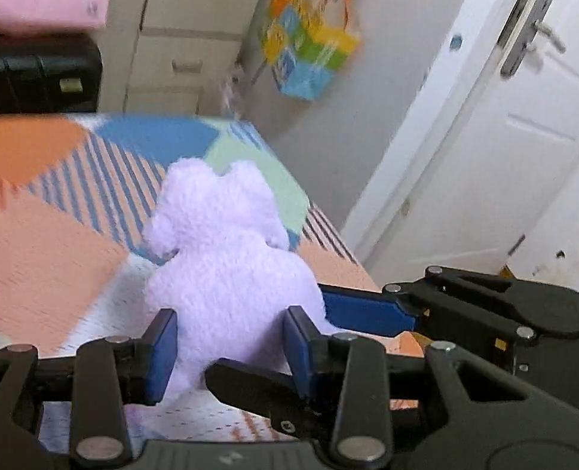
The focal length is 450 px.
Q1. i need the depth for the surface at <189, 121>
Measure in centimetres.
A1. 50.7 cm from the camera.

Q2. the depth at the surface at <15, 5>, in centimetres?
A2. Close to 67.7 cm.

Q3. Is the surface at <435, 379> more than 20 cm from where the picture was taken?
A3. No

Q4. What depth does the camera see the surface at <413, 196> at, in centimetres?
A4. 101.3 cm or so.

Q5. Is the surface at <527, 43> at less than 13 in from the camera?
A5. No

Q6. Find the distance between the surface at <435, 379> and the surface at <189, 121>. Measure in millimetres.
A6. It's about 476 mm.

